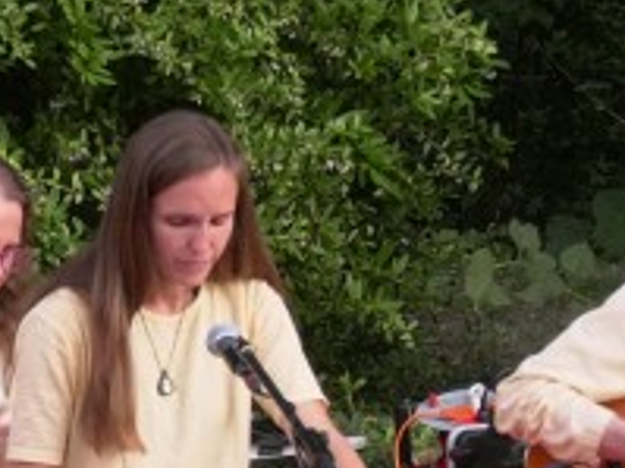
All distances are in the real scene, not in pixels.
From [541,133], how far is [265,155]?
10.6 feet

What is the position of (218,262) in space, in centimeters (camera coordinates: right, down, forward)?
(-22, 6, 787)

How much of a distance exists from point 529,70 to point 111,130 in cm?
335

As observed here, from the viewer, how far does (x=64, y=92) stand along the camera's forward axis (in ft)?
36.2

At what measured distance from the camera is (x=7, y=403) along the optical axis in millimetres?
8330

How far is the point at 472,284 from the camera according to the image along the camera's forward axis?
12.2 metres

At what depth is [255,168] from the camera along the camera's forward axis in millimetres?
11130

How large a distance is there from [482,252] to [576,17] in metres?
1.89

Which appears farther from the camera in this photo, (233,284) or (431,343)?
(431,343)

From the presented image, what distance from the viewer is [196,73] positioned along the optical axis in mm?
11082

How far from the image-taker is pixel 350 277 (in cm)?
1162

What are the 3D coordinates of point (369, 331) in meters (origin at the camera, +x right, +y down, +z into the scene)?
(0.20, 0.34, 12.08)

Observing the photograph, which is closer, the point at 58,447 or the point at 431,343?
the point at 58,447

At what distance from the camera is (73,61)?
1076 centimetres

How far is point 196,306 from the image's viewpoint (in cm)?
784

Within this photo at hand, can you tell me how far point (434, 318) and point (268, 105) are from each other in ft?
6.82

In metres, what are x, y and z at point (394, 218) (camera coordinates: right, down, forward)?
(0.28, -0.05, 12.05)

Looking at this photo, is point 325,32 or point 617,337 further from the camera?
point 325,32

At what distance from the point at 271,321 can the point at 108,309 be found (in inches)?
17.9

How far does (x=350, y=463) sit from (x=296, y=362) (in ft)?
0.88

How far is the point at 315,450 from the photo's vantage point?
21.4ft
